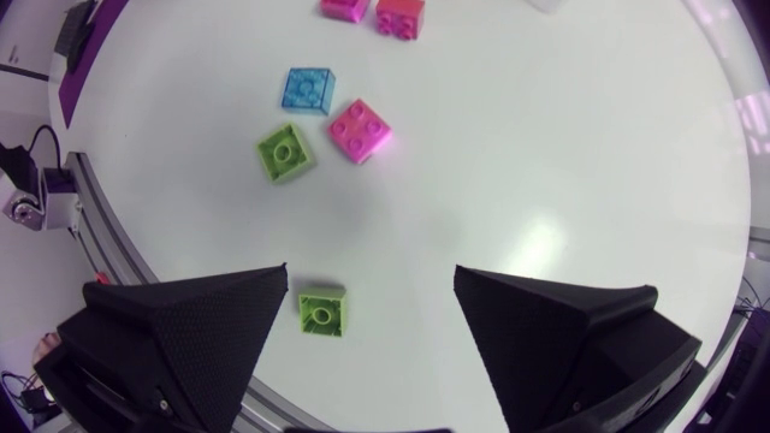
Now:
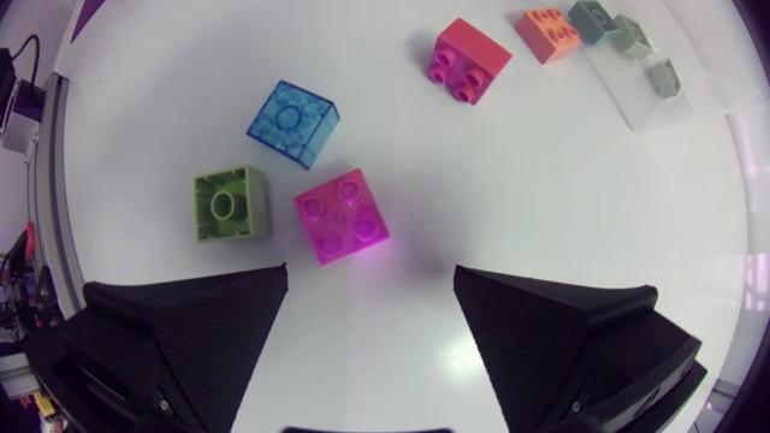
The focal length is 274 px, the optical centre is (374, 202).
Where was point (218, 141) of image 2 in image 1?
[259, 123]
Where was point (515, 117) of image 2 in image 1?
[446, 36]
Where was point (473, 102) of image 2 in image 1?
[415, 38]
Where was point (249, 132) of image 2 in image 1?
[283, 104]
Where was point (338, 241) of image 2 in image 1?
[360, 141]
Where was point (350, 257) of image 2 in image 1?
[373, 156]
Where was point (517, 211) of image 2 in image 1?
[469, 92]
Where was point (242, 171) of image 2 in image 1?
[289, 127]
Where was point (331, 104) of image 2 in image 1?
[328, 70]
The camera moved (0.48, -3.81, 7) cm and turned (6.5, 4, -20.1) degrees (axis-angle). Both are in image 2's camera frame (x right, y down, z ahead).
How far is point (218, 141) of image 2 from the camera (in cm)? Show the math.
Same point in image 1: (259, 123)
Lens distortion: too large to triangulate
Depth by eye ≈ 13.4 cm
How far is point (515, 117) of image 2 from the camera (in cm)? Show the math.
Same point in image 1: (446, 36)
Lens distortion: too large to triangulate
Depth by eye ≈ 13.0 cm
